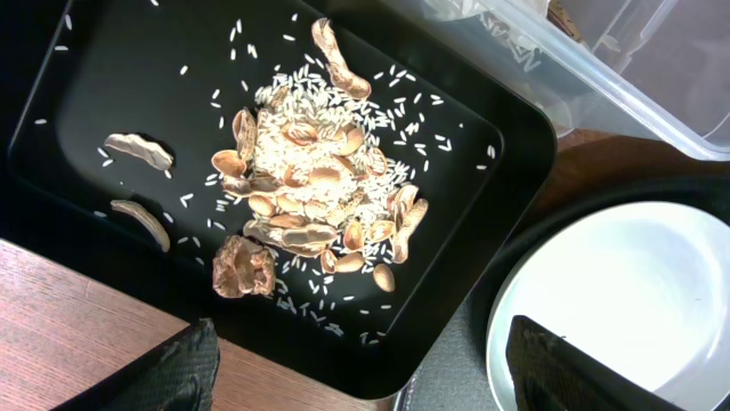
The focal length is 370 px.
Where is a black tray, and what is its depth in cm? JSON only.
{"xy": [110, 89], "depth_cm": 20.2}
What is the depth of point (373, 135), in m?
0.217
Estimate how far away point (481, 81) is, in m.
0.185
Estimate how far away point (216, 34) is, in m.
0.200
